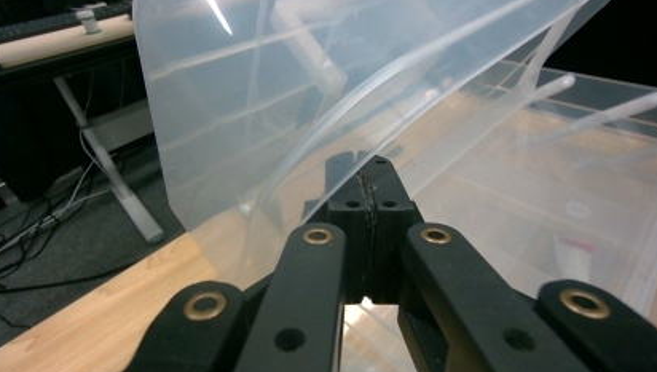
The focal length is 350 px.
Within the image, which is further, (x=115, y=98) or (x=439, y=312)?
(x=115, y=98)

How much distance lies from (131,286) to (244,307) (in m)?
0.38

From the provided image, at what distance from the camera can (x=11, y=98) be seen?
57.86 inches

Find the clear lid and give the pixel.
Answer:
[255,98]

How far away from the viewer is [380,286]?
92 mm

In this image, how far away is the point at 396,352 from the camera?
28.8cm

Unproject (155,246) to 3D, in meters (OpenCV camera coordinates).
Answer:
(-0.671, 0.235, 1.339)

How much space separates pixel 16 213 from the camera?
1.56 metres

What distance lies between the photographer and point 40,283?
4.066 feet

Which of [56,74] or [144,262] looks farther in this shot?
[56,74]

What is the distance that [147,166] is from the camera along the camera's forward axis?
5.854ft

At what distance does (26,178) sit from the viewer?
160.1cm

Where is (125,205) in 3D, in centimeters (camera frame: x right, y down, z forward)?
(-88.9, 8.4, 151.0)

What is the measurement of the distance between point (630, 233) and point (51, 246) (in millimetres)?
1769

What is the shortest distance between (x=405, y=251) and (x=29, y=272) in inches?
66.41

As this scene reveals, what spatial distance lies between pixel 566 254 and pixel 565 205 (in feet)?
0.26

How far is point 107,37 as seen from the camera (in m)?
0.93

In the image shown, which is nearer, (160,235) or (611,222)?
(611,222)
